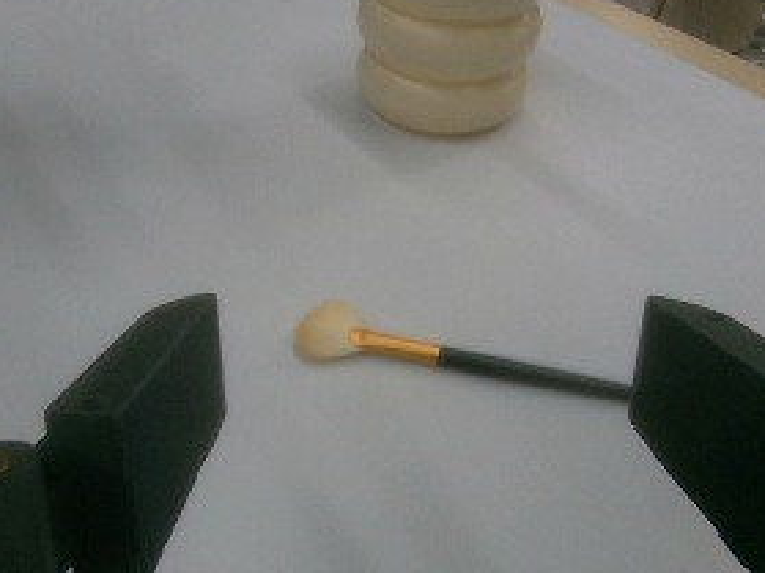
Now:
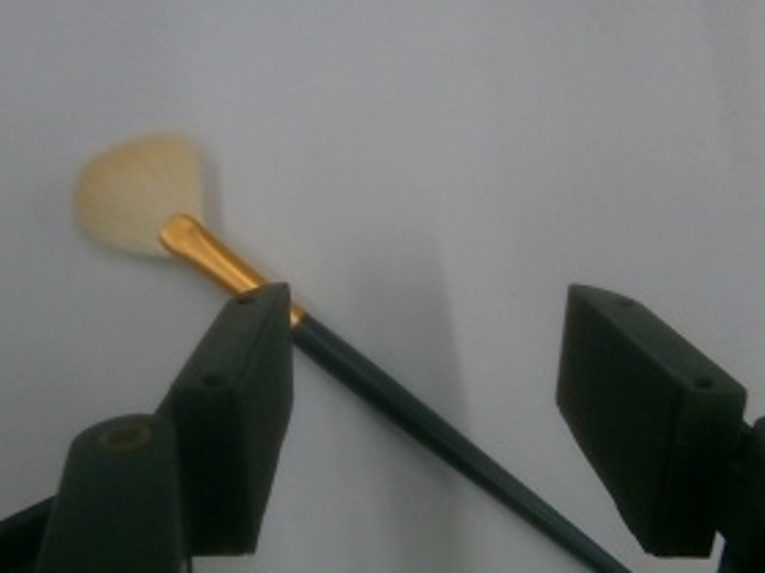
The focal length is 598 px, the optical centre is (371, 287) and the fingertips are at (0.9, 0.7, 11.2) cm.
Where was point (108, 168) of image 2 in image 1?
[308, 320]
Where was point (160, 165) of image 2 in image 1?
[335, 311]
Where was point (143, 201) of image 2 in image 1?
[335, 325]
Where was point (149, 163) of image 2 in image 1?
[330, 311]
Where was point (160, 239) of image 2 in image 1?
[351, 342]
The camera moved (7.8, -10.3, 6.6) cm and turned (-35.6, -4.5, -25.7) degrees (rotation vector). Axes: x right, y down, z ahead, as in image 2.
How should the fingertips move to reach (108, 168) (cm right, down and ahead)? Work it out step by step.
Match in image 1: (308, 320)
Lens distortion: small
Corrected for the turn = (308, 320) rotated by (35.6, 4.5, 25.7) degrees = (433, -105)
Parallax in x = 433 - 108 = 325 px
Pixels from centre = 433 - 371 = 62 px
Depth = (focal length × move right - pixels from centre × move ahead) / parallax = (598 × 7.8 - 62 × 6.6) / 325 = (4664.4 - 409.2) / 325 = 4255.2 / 325 = 13.1 cm
Right of the camera = (x - centre x) × depth / focal length = (108 - 371) × 13.1 / 598 = -5.8 cm
Down from the camera = (y - centre y) × depth / focal length = (168 - 287) × 13.1 / 598 = -2.6 cm
Offset = (right, down, depth) - fingertips = (-5.8, -2.6, 13.1) - (0.9, 0.7, 11.2) = (-6.7, -3.3, 1.9) cm
Between the fingers? no
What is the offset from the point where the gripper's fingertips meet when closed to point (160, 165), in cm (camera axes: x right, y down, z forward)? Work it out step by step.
Match in image 1: (335, 311)
Lens distortion: small
Corrected for the turn = (335, 311) rotated by (35.6, 4.5, 25.7) degrees = (467, -102)
Parallax in x = 467 - 160 = 307 px
Pixels from centre = 467 - 371 = 96 px
Depth = (focal length × move right - pixels from centre × move ahead) / parallax = (598 × 7.8 - 96 × 6.6) / 307 = (4664.4 - 633.6) / 307 = 4030.8 / 307 = 13.1 cm
Right of the camera = (x - centre x) × depth / focal length = (160 - 371) × 13.1 / 598 = -4.6 cm
Down from the camera = (y - centre y) × depth / focal length = (165 - 287) × 13.1 / 598 = -2.7 cm
Offset = (right, down, depth) - fingertips = (-4.6, -2.7, 13.1) - (0.9, 0.7, 11.2) = (-5.5, -3.4, 1.9) cm
Between the fingers? no
